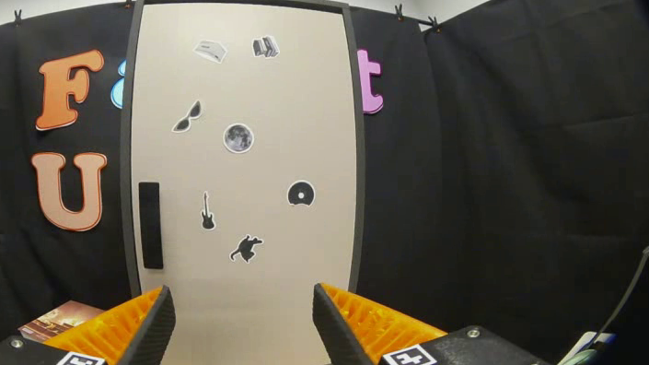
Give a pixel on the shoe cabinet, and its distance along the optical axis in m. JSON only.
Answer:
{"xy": [245, 98], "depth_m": 0.376}

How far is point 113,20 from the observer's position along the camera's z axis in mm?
715

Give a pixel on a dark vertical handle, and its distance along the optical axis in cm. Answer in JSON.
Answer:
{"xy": [150, 225], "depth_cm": 33.1}

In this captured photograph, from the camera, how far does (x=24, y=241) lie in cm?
62.5

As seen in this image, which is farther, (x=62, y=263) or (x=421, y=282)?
(x=421, y=282)

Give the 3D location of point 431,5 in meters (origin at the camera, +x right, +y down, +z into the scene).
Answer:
(0.617, -0.973, 1.212)

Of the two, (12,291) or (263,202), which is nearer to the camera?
(263,202)

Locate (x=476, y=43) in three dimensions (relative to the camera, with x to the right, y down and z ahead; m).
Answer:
(0.598, -0.542, 0.892)

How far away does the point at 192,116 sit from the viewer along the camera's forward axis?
1.164 ft

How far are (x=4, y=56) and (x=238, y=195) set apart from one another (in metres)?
1.173

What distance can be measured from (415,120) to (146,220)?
41.02 inches

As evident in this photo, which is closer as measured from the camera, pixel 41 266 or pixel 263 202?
pixel 263 202

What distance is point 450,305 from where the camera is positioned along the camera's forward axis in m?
0.998

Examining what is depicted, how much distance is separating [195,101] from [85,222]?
2.380 ft

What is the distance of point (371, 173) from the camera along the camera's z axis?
111.0 centimetres

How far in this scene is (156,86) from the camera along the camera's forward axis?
0.333 m

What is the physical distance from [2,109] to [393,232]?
1563 millimetres

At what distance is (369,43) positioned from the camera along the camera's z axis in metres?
1.093

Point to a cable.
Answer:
(631,282)

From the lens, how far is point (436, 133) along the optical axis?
110.6 centimetres
